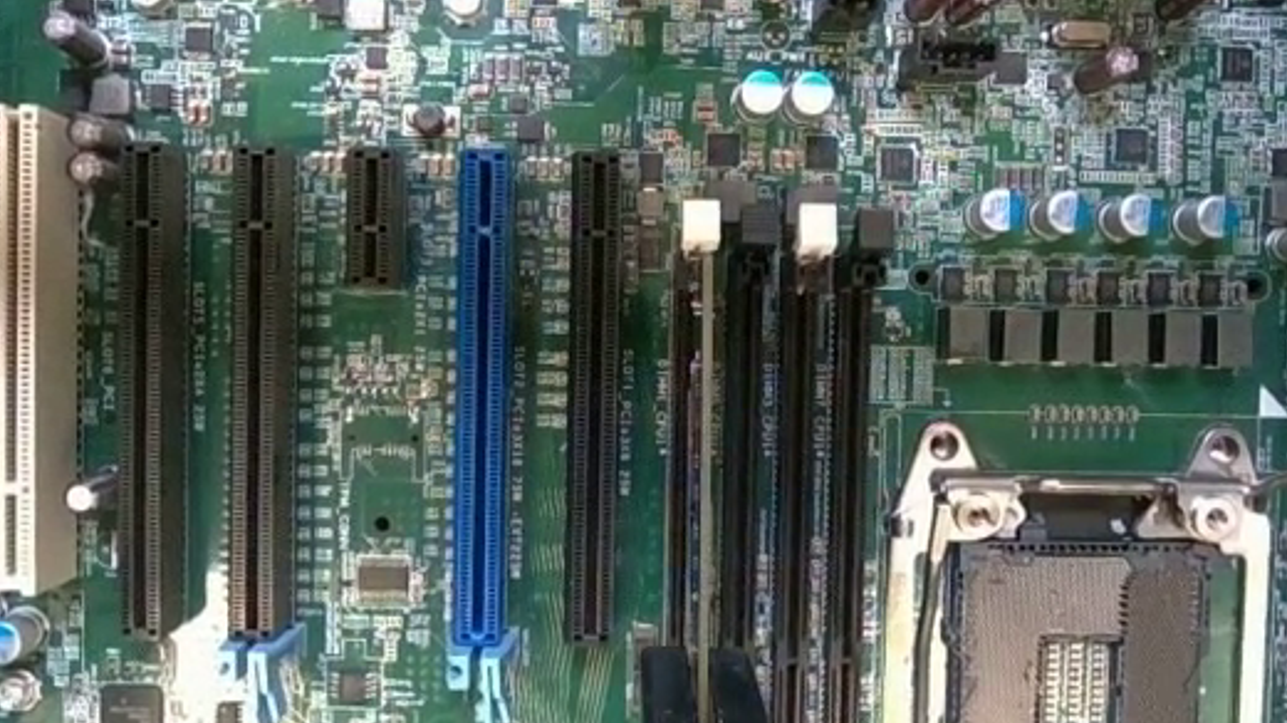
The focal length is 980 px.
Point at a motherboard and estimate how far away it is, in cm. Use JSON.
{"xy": [404, 493], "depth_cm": 18.5}
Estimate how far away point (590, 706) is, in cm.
18.7
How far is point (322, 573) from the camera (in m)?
0.18
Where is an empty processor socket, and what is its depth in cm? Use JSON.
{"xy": [1082, 642], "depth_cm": 18.8}
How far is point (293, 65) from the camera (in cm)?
18.3
